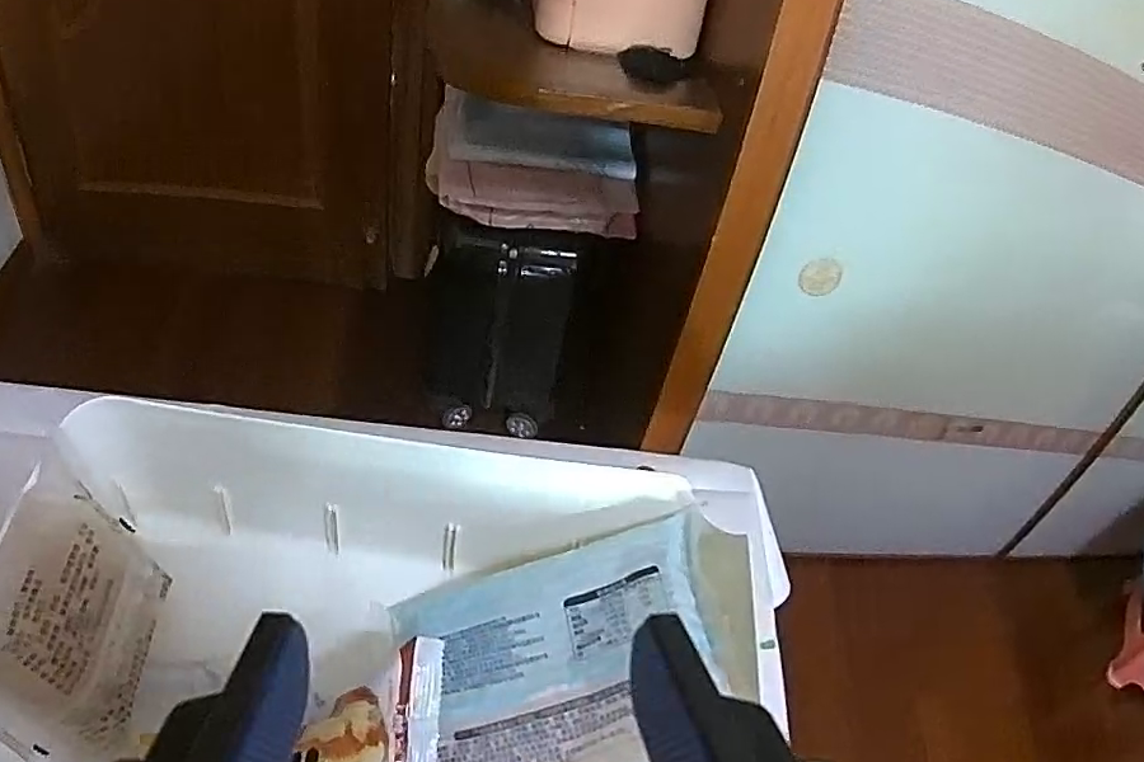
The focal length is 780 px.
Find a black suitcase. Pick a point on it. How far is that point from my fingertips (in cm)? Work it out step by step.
Where the fingertips would meet: pixel (475, 641), depth ≈ 12.9 cm
Black suitcase: pixel (503, 296), depth ≈ 109.9 cm
Ahead = object depth − fingertip depth = 109.9 − 12.9 = 97.0 cm
Right of the fingertips ≈ 4.9 cm
Down from the fingertips ≈ -22.3 cm
Distance = √(ahead² + right² + down²) = √(97.0² + 4.9² + (-22.3)²) = 99.7 cm
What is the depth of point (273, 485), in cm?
36.7
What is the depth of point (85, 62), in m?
1.192
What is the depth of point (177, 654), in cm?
34.8
